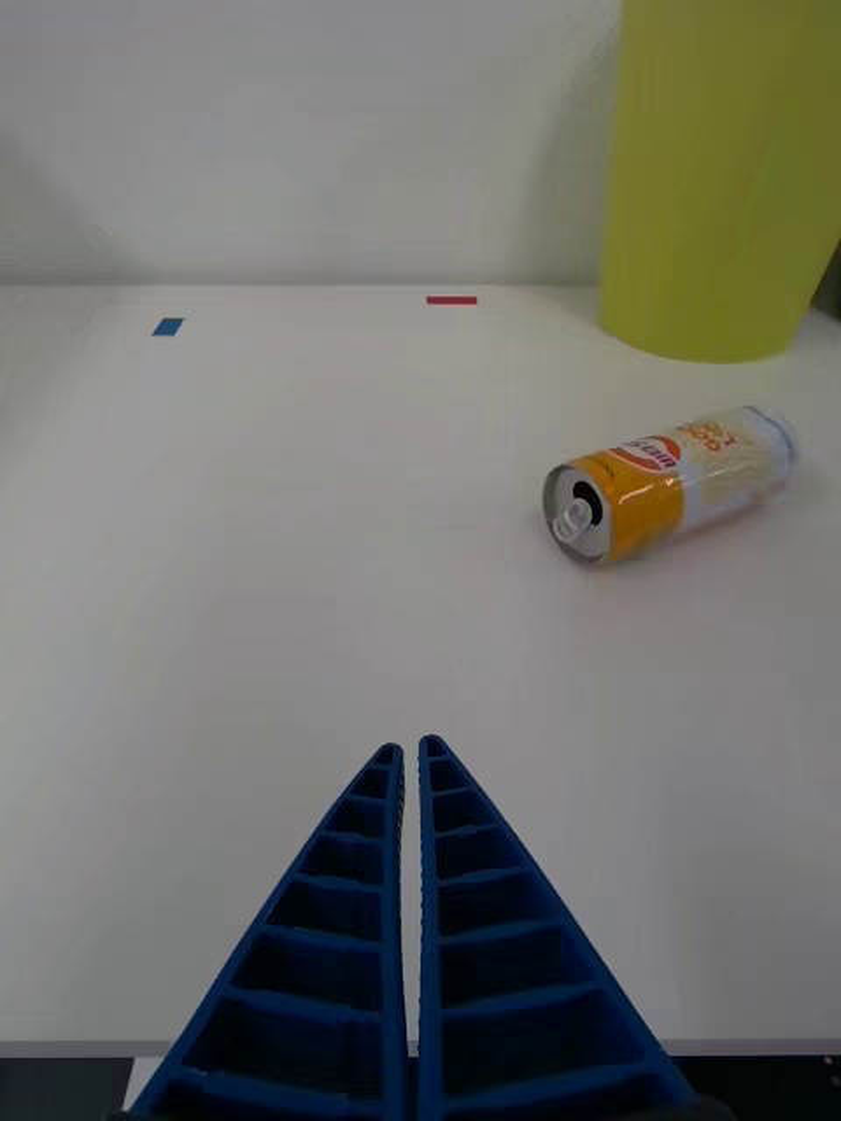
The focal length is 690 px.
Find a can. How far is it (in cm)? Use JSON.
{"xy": [622, 500], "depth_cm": 31.6}
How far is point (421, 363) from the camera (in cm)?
52.0
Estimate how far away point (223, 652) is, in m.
0.301
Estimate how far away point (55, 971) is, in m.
0.203
